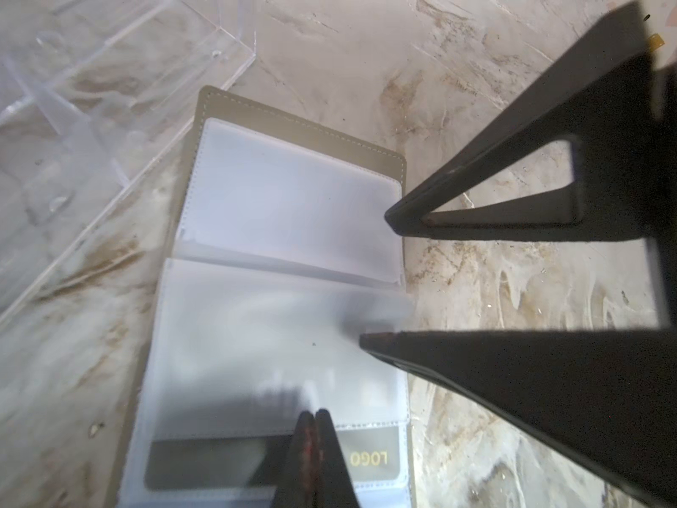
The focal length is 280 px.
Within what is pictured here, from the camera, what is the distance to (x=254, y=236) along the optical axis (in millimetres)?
109

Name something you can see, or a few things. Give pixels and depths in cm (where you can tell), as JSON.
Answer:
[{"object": "taupe card holder", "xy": [298, 131], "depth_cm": 13.7}, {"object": "clear plastic tray", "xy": [97, 110]}]

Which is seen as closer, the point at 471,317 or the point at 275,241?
the point at 275,241

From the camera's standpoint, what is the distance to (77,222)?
0.09 m

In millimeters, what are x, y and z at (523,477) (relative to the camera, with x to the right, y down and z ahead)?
(85, 97, 137)

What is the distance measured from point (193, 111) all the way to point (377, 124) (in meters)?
0.10

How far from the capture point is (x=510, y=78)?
26.3 cm

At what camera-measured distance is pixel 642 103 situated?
6.7 centimetres

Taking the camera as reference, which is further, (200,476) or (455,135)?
(455,135)

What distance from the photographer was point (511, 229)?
10.9 cm

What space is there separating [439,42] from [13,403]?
0.30 metres

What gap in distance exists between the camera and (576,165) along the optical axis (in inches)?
3.13

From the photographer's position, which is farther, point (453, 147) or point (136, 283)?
point (453, 147)

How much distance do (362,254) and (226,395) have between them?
0.07 m

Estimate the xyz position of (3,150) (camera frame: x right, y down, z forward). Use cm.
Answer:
(-11.4, -3.3, 8.9)

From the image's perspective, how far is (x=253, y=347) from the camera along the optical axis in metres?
0.09

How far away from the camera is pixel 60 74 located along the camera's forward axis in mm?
105

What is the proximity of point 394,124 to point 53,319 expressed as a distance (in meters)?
0.18
